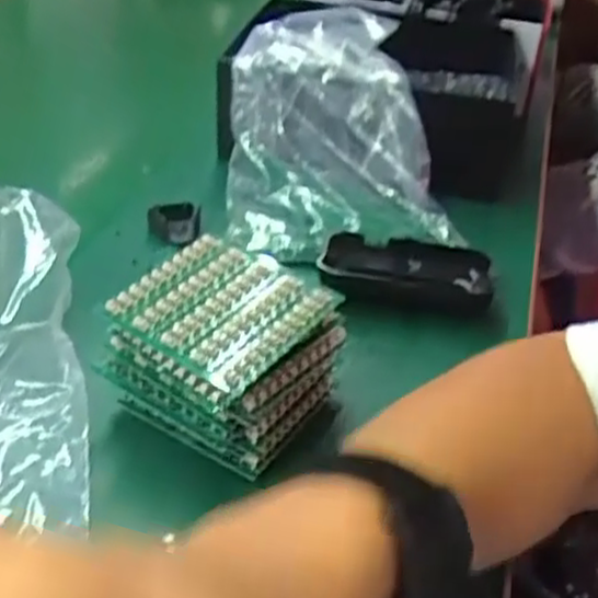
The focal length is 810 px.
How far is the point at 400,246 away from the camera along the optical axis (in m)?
0.544

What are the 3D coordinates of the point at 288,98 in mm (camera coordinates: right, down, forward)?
(-8, -151, 606)

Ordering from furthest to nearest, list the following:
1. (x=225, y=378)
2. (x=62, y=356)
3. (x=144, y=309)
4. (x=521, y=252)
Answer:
(x=521, y=252) > (x=62, y=356) > (x=144, y=309) > (x=225, y=378)

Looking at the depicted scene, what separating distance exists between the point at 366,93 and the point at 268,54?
0.283ft

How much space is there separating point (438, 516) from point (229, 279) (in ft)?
0.644

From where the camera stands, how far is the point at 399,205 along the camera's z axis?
0.576m

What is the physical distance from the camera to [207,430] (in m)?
0.387

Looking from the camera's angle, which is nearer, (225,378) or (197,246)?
(225,378)

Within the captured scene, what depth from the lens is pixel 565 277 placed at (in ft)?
3.698

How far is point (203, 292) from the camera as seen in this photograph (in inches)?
15.83

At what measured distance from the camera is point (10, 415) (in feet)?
1.358

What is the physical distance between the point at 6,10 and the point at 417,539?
1.027 m

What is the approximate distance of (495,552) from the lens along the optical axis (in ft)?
1.028

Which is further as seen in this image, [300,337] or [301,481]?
[300,337]

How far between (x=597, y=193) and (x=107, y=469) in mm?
804

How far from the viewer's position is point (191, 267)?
1.366 feet

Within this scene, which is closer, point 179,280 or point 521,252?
point 179,280

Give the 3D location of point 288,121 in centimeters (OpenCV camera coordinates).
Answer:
(-0.8, -13.2, 59.6)

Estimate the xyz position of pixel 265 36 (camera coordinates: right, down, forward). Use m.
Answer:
(-0.027, -0.213, 0.653)

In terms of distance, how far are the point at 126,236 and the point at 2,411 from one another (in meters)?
0.195

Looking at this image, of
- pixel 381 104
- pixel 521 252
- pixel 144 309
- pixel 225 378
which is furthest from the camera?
pixel 521 252

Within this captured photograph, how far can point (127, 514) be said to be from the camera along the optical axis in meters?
0.435

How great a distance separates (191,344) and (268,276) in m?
0.061
